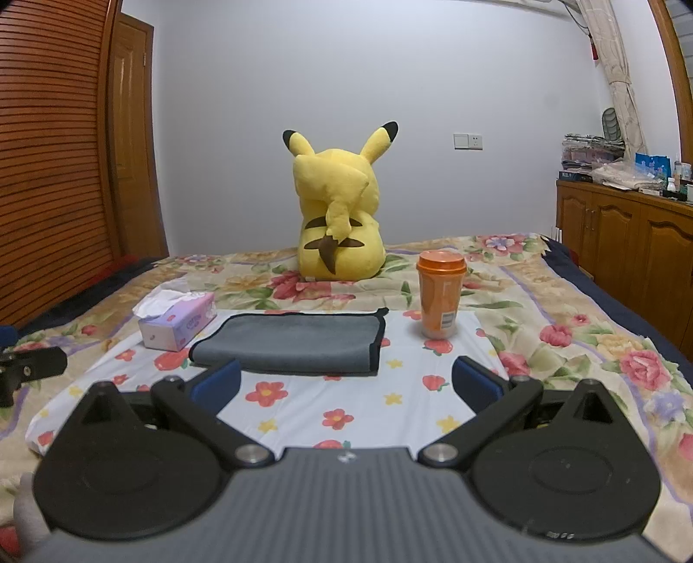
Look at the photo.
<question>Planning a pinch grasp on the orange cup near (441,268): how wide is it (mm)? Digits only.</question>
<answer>64</answer>
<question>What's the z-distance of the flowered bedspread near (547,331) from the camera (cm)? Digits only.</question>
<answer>52.2</answer>
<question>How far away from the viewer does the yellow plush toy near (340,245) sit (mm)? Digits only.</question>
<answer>803</answer>
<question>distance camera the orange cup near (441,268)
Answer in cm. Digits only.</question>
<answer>46.8</answer>
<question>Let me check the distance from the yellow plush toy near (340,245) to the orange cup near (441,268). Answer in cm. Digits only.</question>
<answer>37.9</answer>
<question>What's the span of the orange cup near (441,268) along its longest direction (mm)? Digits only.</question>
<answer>144</answer>
